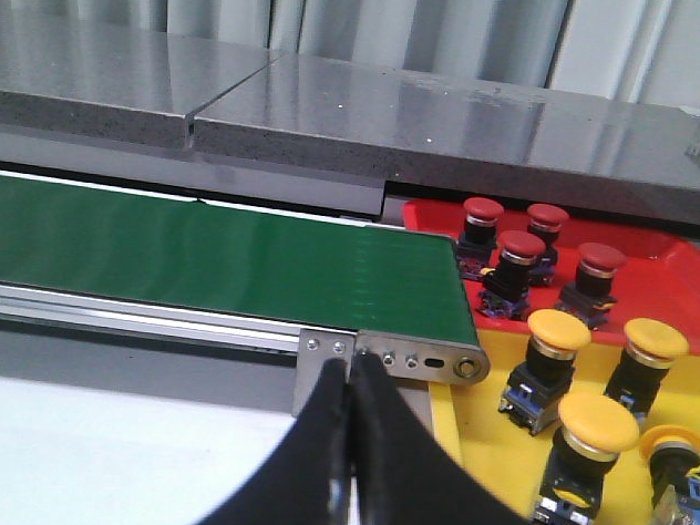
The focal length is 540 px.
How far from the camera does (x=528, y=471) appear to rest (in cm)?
33.8

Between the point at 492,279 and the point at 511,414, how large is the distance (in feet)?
0.43

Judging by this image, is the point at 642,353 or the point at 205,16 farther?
the point at 205,16

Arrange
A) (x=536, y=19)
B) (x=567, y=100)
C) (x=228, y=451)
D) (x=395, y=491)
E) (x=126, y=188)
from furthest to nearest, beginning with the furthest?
(x=536, y=19) > (x=567, y=100) > (x=126, y=188) > (x=228, y=451) > (x=395, y=491)

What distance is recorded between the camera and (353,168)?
0.60 meters

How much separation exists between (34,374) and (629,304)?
0.51 metres

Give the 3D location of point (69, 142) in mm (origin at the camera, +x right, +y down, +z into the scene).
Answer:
(-319, -137, 620)

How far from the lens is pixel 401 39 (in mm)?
1179

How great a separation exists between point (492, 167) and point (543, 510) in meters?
0.39

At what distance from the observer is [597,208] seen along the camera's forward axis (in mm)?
604

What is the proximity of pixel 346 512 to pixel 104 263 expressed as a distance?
331 mm

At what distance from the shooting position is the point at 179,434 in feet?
1.08

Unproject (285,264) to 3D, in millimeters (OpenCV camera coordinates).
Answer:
(-46, 1, 385)

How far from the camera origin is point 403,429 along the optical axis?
8.3 cm

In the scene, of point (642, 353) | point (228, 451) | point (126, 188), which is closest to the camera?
point (228, 451)

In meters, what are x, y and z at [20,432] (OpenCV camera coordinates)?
(-0.189, 0.097, 0.317)

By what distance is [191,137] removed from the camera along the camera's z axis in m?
0.60

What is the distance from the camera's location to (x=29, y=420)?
0.33 metres

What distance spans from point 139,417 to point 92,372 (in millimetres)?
55

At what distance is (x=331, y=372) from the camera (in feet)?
0.34

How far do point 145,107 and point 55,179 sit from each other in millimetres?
144

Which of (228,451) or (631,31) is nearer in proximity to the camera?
(228,451)

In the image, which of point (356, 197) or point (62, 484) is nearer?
point (62, 484)
